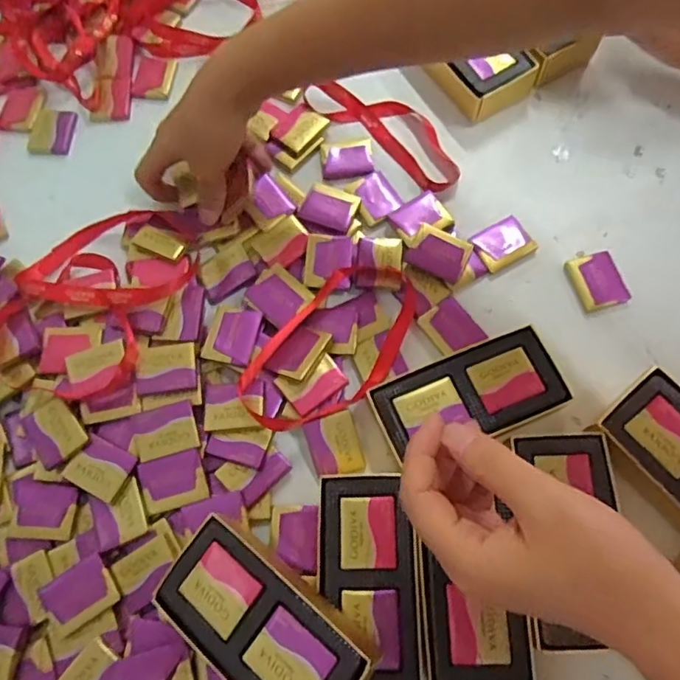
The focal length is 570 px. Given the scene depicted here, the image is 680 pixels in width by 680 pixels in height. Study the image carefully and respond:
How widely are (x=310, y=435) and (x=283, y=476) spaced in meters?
0.031

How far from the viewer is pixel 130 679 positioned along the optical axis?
1.032ft

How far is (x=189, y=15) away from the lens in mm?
505

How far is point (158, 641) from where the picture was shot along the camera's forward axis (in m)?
0.328

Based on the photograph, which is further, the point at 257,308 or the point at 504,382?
the point at 257,308

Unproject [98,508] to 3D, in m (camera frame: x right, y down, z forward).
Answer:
(-0.151, 0.105, 0.355)

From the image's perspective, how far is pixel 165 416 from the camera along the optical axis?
0.360m

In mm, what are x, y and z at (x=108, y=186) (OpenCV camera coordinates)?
(-183, -121, 449)

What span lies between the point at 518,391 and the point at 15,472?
0.326 m

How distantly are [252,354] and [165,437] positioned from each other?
75 millimetres

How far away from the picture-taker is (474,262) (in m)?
0.404

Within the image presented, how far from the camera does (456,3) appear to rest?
0.859 ft

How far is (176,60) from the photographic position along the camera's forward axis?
0.482 m

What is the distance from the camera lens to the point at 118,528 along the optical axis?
348 mm

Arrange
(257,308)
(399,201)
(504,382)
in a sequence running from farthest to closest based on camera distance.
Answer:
1. (399,201)
2. (257,308)
3. (504,382)

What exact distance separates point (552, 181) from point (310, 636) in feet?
1.147

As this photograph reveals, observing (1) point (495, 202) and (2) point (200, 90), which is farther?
(1) point (495, 202)

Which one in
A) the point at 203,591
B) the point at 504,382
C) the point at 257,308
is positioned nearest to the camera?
the point at 203,591

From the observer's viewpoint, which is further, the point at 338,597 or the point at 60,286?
the point at 60,286

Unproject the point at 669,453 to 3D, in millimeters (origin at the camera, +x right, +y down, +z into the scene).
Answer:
(190, 65, 329)

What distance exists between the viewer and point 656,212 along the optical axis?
1.368 feet

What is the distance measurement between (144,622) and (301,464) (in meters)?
0.128

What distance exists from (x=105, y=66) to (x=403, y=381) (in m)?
0.374
